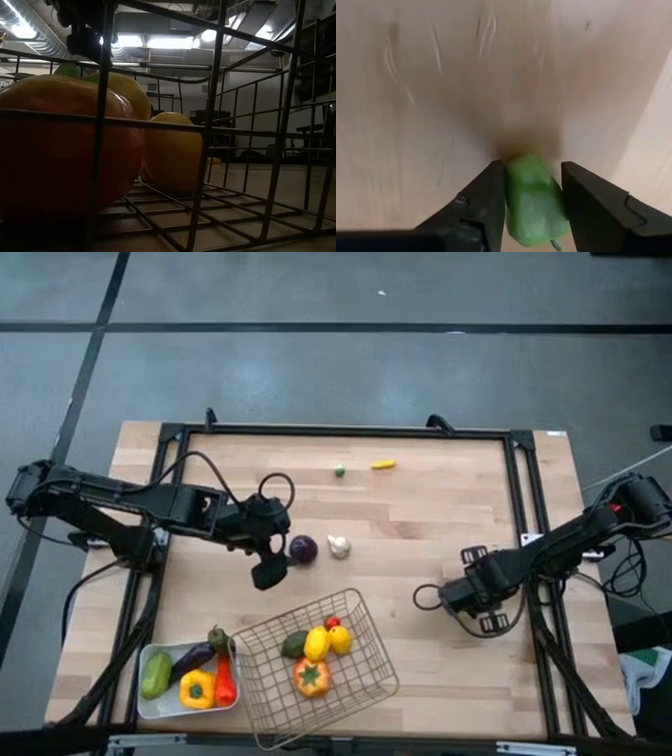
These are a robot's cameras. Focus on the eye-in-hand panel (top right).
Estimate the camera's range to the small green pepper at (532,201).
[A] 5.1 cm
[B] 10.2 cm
B
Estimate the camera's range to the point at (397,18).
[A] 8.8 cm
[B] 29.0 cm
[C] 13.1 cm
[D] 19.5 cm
A
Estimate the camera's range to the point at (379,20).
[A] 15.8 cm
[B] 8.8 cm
B
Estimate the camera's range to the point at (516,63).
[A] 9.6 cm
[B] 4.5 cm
A
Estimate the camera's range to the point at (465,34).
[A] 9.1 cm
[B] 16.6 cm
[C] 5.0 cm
A
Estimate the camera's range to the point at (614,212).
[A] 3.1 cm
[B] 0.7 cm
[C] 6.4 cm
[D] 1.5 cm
C
